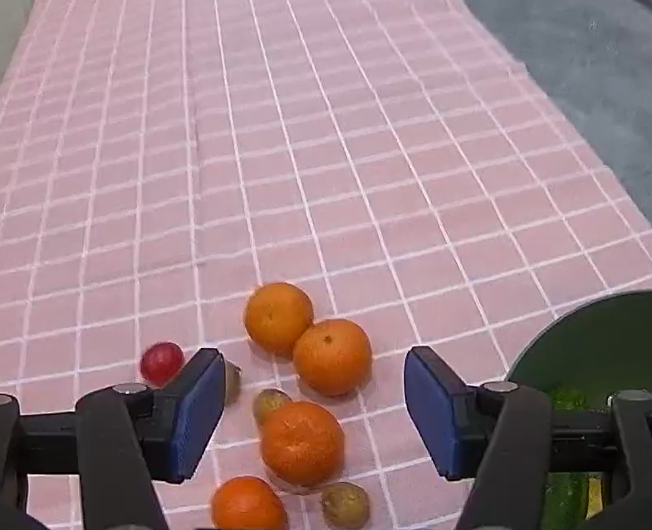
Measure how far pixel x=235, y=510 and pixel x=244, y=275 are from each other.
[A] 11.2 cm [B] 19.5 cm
[B]
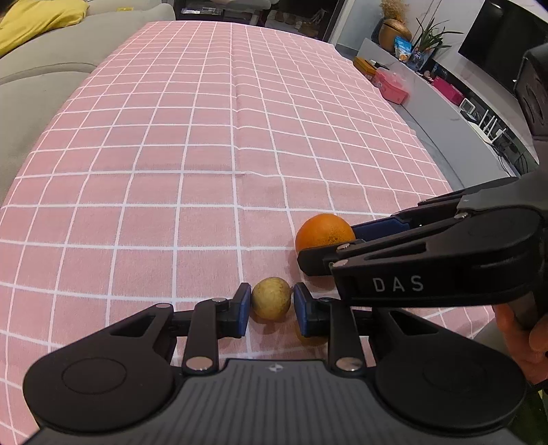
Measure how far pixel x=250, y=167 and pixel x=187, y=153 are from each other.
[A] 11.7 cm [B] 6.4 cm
[B]
